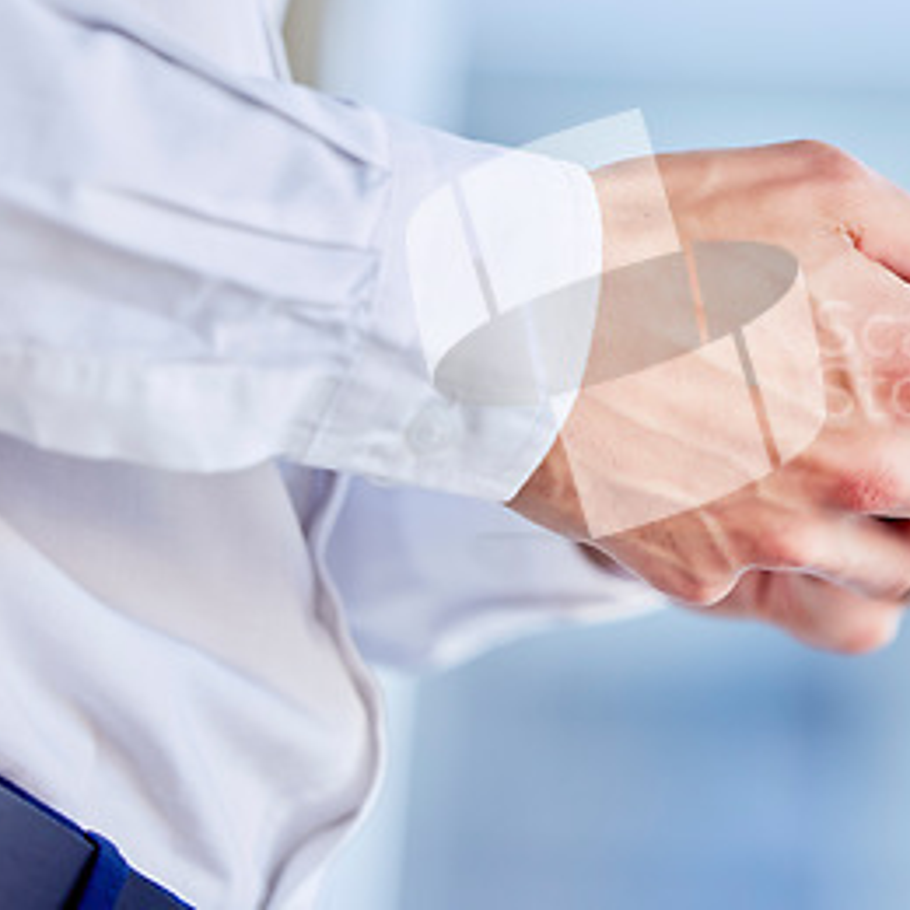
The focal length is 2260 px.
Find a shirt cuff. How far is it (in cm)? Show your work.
Position in the image: (432, 299)
Opposite edges: (414, 484), (512, 148)
Apparent span = √((512 - 414)² + (484 - 148)²) = 350 px
Real span ≈ 8.7 cm
Distance from the camera = focal length × real span / apparent span = 2260 × 8.7 / 350 = 56.2 cm
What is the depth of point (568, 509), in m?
0.58
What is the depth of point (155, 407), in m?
0.52
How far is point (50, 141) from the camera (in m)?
0.50
